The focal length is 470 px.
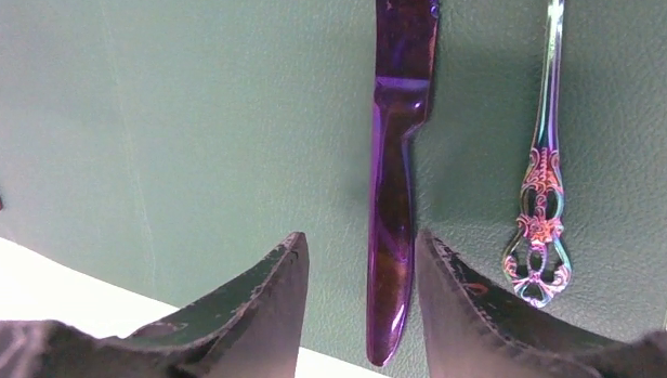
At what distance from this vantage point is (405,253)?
167 mm

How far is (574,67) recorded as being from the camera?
0.394 ft

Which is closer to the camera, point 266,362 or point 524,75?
point 266,362

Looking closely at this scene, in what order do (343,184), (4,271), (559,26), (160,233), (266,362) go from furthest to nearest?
1. (4,271)
2. (160,233)
3. (343,184)
4. (559,26)
5. (266,362)

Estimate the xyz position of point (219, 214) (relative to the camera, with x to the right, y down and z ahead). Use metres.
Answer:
(-0.051, 0.012, 0.216)

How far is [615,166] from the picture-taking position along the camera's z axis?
0.404 feet

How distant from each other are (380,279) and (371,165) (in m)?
0.045

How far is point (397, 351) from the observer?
0.189 metres

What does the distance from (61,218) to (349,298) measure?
19.8 cm

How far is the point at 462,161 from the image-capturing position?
147mm

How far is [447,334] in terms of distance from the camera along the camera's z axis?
0.094m

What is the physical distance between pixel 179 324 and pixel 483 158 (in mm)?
101

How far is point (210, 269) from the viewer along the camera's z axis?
233 millimetres

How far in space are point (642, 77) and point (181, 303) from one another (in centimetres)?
23.3

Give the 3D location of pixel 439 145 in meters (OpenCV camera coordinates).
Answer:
(0.034, -0.014, 0.149)

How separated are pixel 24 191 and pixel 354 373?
0.237m

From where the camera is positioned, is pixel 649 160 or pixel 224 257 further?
pixel 224 257

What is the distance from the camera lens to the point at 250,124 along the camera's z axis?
0.187m

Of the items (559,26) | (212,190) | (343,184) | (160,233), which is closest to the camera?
(559,26)

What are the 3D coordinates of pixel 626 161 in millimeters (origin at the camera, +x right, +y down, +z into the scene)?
(80, -7, 121)

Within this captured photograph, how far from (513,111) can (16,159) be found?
292mm

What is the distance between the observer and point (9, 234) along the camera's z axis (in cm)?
33.7

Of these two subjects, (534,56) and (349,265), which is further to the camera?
(349,265)
